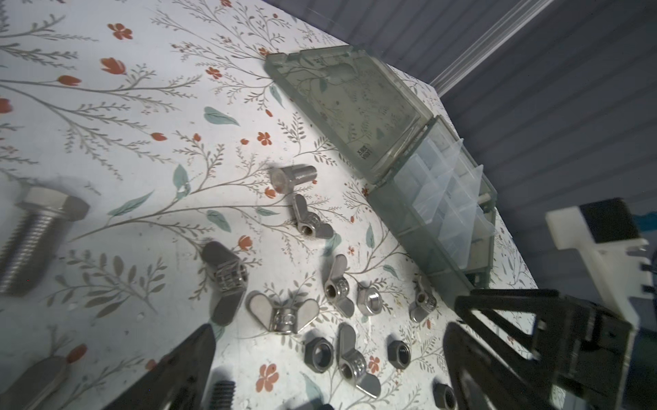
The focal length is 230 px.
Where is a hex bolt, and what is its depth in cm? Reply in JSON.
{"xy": [293, 175], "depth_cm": 21.8}
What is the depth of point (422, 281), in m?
0.302
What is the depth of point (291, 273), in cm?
20.6
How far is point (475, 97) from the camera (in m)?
0.659
